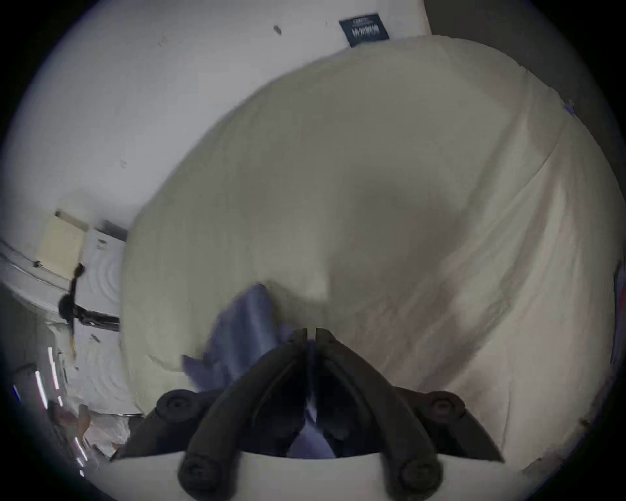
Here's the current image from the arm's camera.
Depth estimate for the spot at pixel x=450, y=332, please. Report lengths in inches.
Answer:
It's about 4.9 inches away.
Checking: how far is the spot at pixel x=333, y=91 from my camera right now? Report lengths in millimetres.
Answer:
290 millimetres from the camera.
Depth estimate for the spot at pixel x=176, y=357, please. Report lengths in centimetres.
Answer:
It's 27.7 centimetres away.
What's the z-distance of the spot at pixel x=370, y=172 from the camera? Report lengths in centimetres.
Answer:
The camera is 20.0 centimetres from the spot at pixel x=370, y=172.
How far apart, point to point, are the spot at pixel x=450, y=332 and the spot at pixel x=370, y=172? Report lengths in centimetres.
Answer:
Close to 19.0 centimetres.
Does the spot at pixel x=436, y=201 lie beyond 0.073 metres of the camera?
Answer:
Yes.
